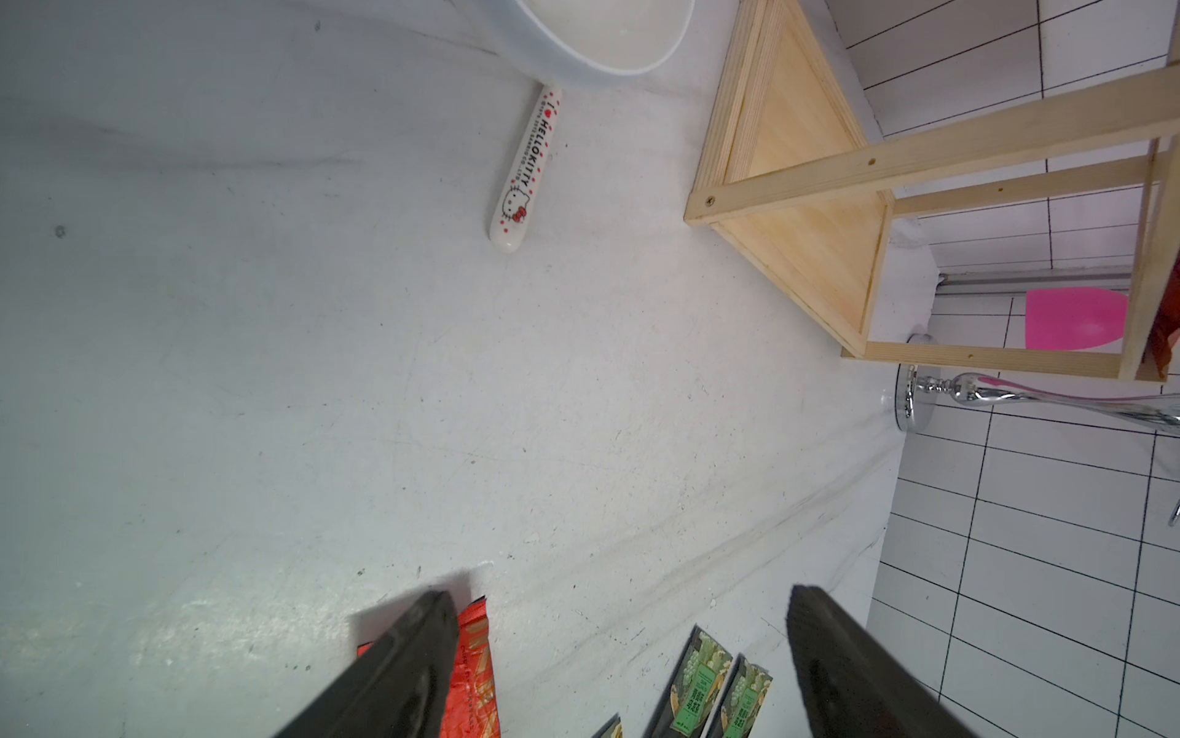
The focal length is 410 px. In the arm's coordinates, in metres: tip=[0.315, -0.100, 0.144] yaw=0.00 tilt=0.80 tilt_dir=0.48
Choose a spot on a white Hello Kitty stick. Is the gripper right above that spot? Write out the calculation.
White Hello Kitty stick: at (514, 206)
Where the gripper would land: (421, 462)
Gap right in the image ≈ 0.046 m
Gap up in the image ≈ 0.110 m
Image right, in the arm's axes = (cos(yaw), sin(yaw)) = (cos(0.00), sin(0.00)) = (1.000, 0.000)
Image up, in the arm's axes = (-sin(yaw), cos(yaw)) = (0.000, 1.000)
Move = gap right × image right + gap up × image up = 0.046 × (1.000, 0.000) + 0.110 × (0.000, 1.000) = (0.046, 0.110) m
Target = tip + move = (0.315, -0.100) + (0.046, 0.110) = (0.361, 0.010) m
Length of the move = √(0.046² + 0.110²) = 0.119 m
Lined up (within 0.02 m)? 0.119 ≥ 0.02, so no
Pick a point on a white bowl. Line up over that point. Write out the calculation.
White bowl: at (633, 42)
Where the gripper would land: (421, 462)
Gap right in the image ≈ 0.085 m
Gap up in the image ≈ 0.175 m
Image right, in the arm's axes = (cos(yaw), sin(yaw)) = (cos(0.00), sin(0.00)) = (1.000, 0.000)
Image up, in the arm's axes = (-sin(yaw), cos(yaw)) = (0.000, 1.000)
Move = gap right × image right + gap up × image up = 0.085 × (1.000, 0.000) + 0.175 × (0.000, 1.000) = (0.085, 0.175) m
Target = tip + move = (0.315, -0.100) + (0.085, 0.175) = (0.400, 0.075) m
Length of the move = √(0.085² + 0.175²) = 0.195 m
Already lined up (within 0.02 m)? 0.195 ≥ 0.02, so no
